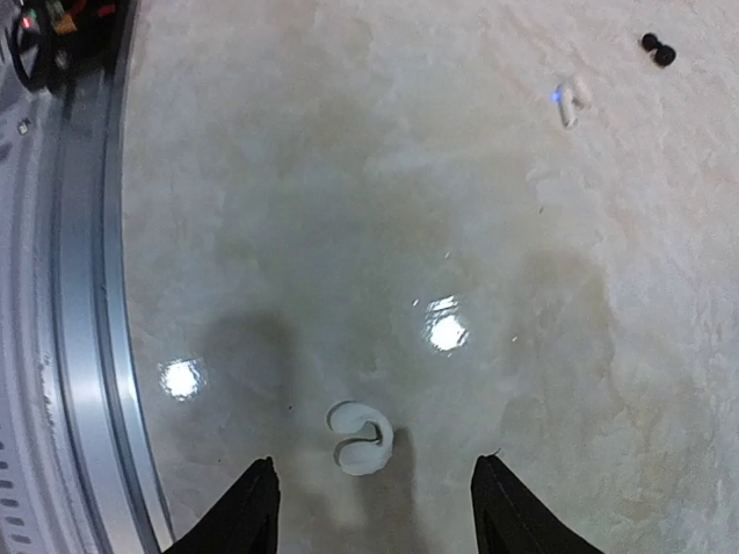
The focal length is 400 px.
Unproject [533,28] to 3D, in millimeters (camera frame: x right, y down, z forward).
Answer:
(98, -149, 191)

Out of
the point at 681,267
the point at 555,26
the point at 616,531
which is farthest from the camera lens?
the point at 555,26

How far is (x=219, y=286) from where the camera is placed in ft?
0.513

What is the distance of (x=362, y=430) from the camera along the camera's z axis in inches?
5.84

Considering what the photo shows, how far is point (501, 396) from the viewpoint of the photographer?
153 mm

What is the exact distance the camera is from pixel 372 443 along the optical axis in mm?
147

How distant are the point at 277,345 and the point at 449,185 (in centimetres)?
9.9

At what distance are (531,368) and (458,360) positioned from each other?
0.033 meters

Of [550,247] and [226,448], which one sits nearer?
[226,448]

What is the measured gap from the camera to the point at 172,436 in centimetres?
14.4

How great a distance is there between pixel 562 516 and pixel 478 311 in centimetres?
10.5

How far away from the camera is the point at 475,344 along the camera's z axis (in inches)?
6.15

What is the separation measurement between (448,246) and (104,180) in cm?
16.9

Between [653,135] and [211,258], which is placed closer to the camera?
[211,258]

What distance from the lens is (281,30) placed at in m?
0.183

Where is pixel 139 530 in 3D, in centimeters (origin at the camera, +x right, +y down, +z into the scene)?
(-10.5, 11.6, 13.4)

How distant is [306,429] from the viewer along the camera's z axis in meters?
0.147

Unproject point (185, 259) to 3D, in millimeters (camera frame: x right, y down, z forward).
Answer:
(-79, -7, 158)

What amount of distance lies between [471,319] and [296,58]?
0.500ft

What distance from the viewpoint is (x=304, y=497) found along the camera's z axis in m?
0.142

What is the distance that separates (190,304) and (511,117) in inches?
6.78

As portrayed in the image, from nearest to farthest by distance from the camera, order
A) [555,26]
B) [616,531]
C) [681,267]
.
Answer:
[616,531], [681,267], [555,26]
